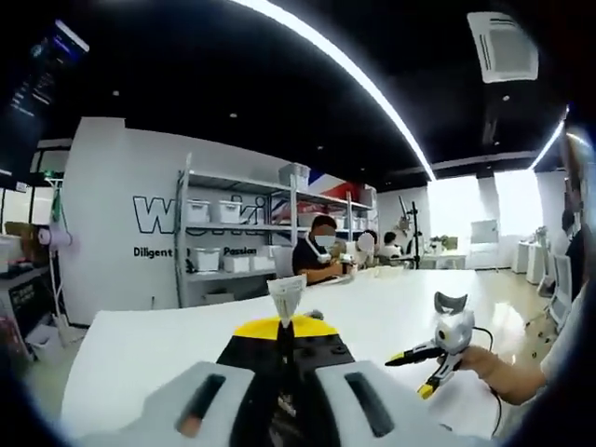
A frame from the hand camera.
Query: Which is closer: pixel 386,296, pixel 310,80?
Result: pixel 386,296
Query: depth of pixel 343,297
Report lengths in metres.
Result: 1.07
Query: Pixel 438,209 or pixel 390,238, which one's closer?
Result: pixel 390,238
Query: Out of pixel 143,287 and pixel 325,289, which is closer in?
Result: pixel 325,289
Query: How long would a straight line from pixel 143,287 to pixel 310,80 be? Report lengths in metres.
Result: 3.29
